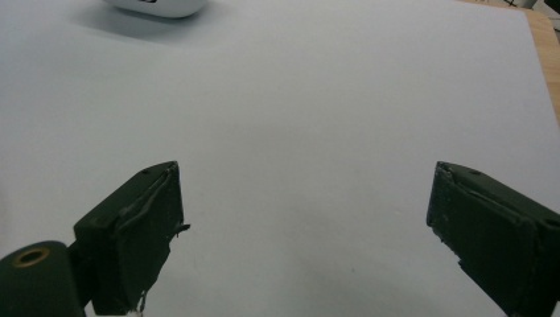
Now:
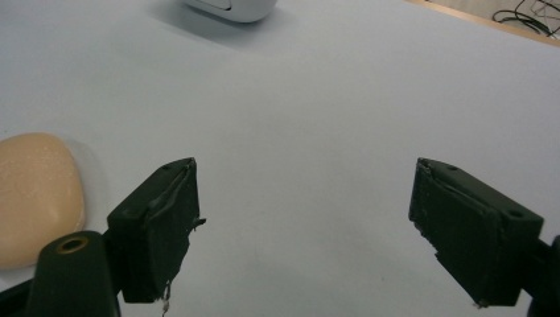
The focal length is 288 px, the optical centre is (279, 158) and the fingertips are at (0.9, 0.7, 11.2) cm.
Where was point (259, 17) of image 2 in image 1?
[193, 11]
